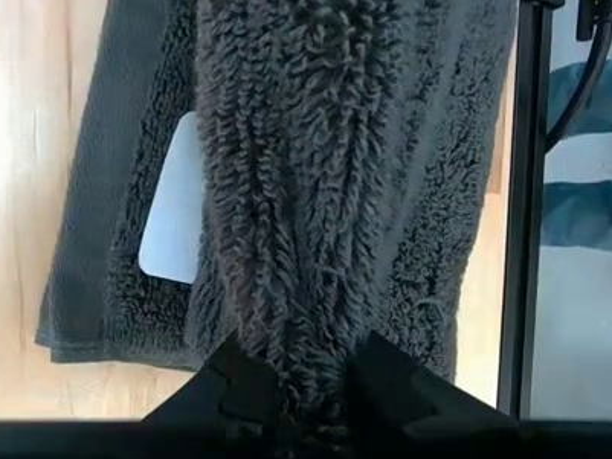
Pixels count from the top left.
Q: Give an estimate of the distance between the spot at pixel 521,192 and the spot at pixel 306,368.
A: 19.2 cm.
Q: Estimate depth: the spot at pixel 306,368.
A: 8.0 cm.
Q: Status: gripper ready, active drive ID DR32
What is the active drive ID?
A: DR32
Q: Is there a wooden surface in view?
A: Yes, there is.
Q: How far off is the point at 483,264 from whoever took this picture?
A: 23.2 cm.
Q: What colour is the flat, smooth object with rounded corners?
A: It is white.
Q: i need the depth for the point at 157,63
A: 16.2 cm.
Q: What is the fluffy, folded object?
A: It is a towel.
